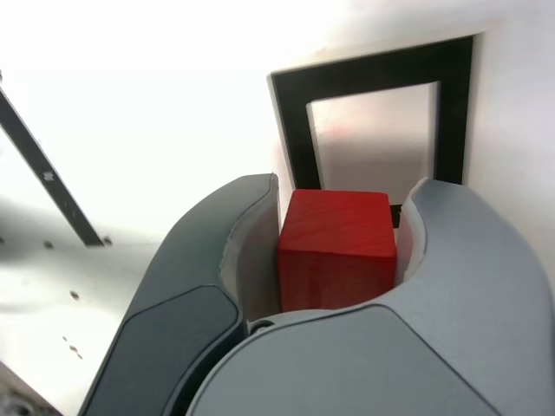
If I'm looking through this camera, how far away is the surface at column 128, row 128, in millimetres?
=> 210 millimetres
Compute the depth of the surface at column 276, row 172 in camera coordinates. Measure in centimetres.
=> 20.9 centimetres
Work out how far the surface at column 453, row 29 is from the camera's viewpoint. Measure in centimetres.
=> 14.9 centimetres
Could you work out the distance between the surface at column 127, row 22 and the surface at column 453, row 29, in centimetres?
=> 15.8 centimetres
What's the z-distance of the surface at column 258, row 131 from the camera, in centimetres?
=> 19.5 centimetres
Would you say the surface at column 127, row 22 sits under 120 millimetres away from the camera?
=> No
